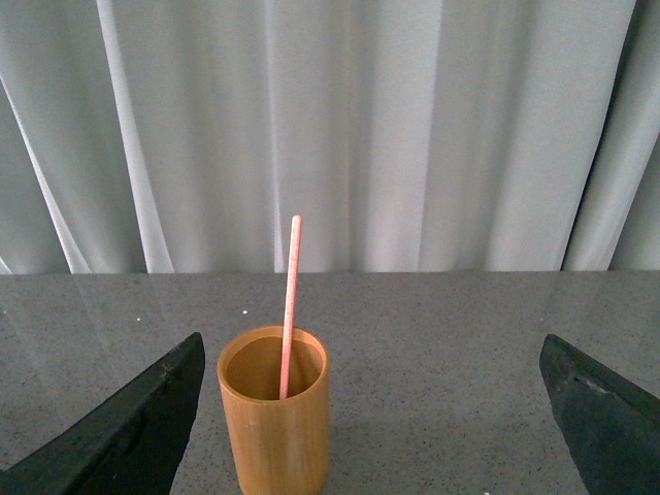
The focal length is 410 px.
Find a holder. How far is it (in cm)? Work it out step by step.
Location: (273, 444)
Opposite edges: (224, 409), (328, 409)
Span in pixels = 328 - 224 = 104 px
Physical span ≈ 7.7 cm
Depth = focal length × physical span / span in pixels = 410 × 7.7 / 104 = 30.4 cm
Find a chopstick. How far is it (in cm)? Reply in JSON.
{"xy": [291, 299], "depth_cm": 32.7}
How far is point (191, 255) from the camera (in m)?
0.640
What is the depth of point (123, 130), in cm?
51.6
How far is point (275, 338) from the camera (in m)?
0.338
